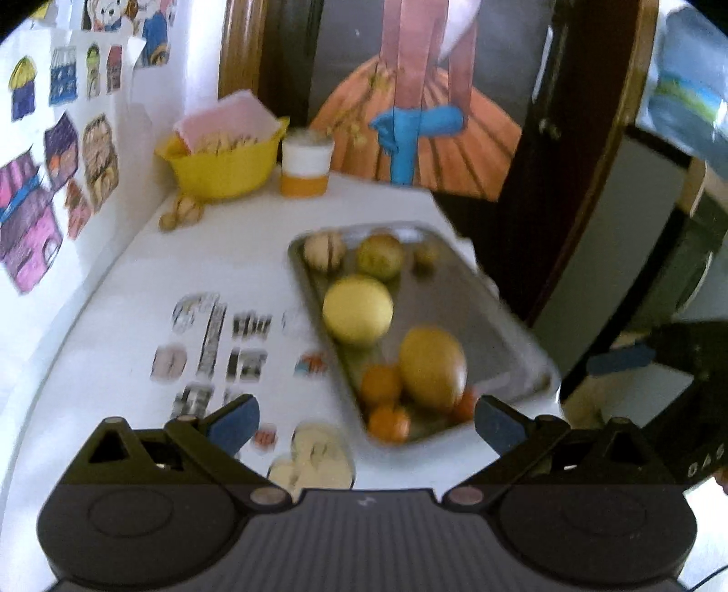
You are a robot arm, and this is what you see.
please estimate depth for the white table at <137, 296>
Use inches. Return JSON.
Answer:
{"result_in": 11.9}
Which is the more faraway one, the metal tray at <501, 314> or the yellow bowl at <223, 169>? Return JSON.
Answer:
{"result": "yellow bowl"}
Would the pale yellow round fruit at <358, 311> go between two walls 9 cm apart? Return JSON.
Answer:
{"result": true}
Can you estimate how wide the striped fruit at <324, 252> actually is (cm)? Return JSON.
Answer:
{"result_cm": 4.8}
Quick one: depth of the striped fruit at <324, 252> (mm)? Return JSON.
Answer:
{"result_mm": 365}
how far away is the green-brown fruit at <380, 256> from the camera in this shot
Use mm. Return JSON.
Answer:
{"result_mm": 351}
